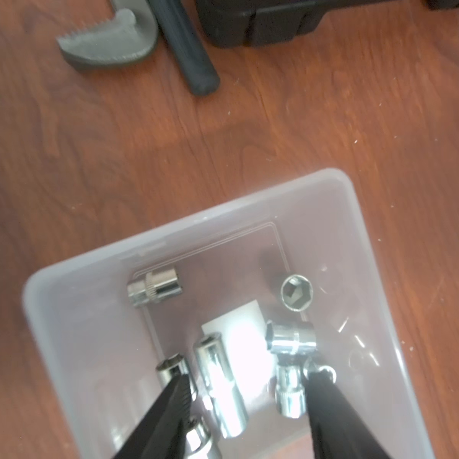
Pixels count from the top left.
<question>Any idea how wide the sockets @ (220, 378) is?</question>
<answer>0.017 metres.</answer>
<question>Which of these is closer to the viewer: the sockets @ (220, 378) or the desktop @ (446, 159)?</question>
<answer>The sockets.</answer>
<question>What distance separates the desktop @ (446, 159) from the sockets @ (220, 378)?</question>
<answer>0.210 metres.</answer>
